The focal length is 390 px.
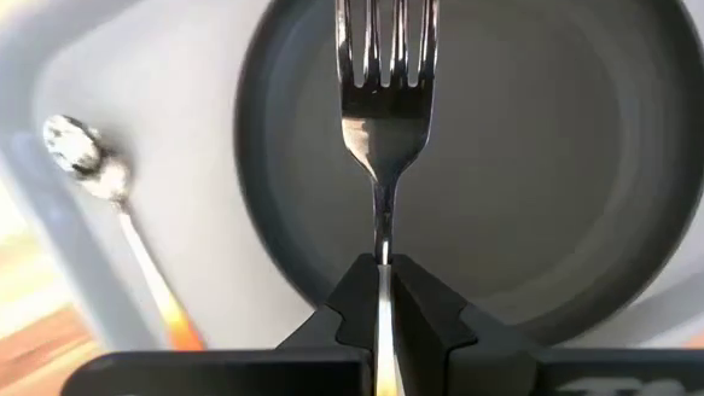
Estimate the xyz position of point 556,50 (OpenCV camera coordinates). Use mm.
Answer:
(117, -85, 226)

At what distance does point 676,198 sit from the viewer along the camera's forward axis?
209mm

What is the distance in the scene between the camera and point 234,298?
25.9 cm

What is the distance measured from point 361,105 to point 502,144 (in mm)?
164

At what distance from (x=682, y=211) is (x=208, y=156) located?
0.28 metres

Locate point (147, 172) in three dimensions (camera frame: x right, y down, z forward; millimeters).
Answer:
(-136, -17, 258)

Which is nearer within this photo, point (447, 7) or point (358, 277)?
point (358, 277)

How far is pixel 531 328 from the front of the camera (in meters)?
0.22

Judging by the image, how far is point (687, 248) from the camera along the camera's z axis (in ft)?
0.80

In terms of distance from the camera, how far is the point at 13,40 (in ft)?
0.85

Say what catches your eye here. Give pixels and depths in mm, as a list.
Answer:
- black plate (562, 164): 234 mm
- spoon (109, 194): 259 mm
- tray (29, 92): 258 mm

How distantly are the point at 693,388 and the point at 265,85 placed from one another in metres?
0.22

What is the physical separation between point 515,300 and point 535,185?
0.07 metres

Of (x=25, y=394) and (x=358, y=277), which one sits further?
(x=25, y=394)

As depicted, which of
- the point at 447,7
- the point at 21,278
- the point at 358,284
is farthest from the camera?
the point at 21,278

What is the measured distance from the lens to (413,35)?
9.7cm

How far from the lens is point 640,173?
0.22 m

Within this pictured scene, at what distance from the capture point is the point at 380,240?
4.14 inches
